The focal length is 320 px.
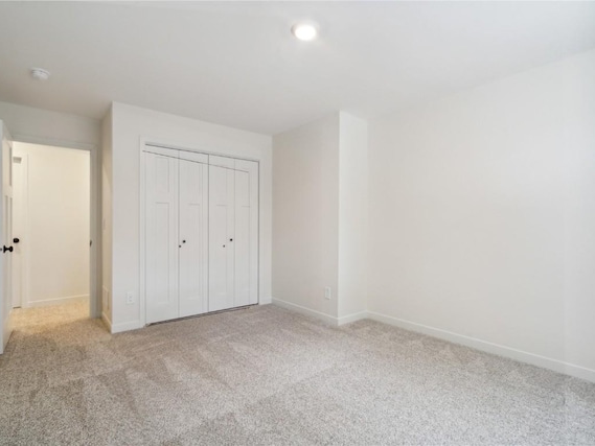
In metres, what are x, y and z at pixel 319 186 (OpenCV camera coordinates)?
(0.25, -0.42, 3.65)

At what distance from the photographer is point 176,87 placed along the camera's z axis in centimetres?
276

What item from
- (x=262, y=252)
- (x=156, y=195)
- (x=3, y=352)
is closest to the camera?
(x=3, y=352)

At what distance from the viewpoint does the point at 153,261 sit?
3363 millimetres

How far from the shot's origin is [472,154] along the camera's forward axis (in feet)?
9.42

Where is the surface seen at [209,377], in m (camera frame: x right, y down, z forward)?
(-0.62, 1.09, 2.20)

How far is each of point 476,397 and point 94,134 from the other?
4316 mm

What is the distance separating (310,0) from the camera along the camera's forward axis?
174 centimetres

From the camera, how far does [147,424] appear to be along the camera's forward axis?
5.46 feet

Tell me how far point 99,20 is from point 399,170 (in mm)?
2825

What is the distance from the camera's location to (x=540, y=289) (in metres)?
2.50

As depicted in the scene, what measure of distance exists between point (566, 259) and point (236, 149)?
11.1 feet

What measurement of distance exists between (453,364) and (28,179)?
5188 mm

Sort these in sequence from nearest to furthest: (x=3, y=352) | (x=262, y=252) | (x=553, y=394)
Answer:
(x=553, y=394) < (x=3, y=352) < (x=262, y=252)

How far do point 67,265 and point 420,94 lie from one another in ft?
15.9

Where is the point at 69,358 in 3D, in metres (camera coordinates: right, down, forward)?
(-1.81, 1.08, 2.43)

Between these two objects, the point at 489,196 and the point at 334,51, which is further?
the point at 489,196

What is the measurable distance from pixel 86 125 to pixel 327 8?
3066mm

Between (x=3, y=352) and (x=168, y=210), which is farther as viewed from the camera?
(x=168, y=210)

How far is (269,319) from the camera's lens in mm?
3606

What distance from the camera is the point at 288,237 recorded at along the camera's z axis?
4092mm

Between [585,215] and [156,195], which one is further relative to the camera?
[156,195]

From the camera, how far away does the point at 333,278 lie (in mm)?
3476
